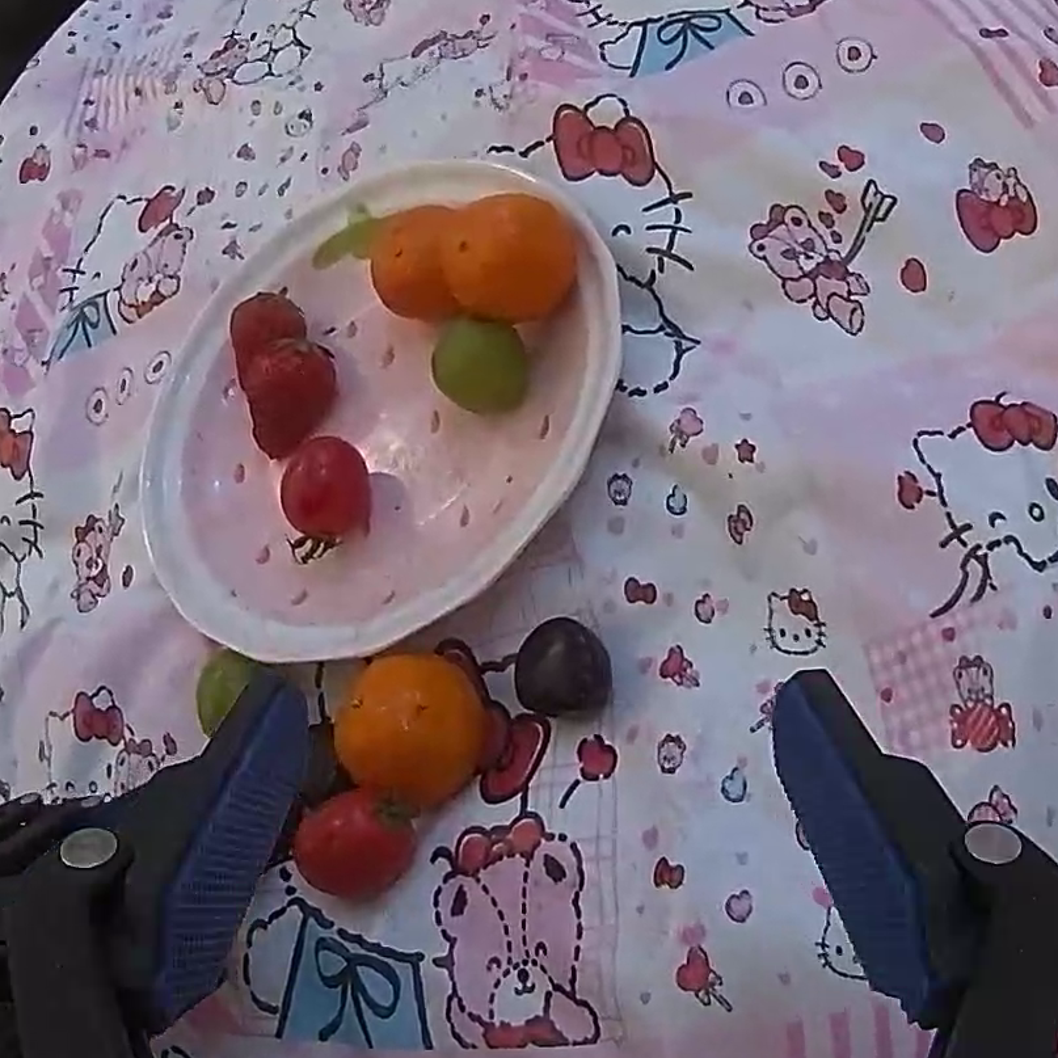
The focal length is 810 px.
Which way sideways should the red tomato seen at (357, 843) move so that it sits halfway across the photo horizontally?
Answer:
right
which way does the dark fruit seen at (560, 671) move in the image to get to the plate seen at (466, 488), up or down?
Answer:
up
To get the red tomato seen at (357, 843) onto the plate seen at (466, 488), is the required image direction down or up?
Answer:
up
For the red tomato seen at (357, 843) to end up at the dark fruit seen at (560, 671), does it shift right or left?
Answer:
right
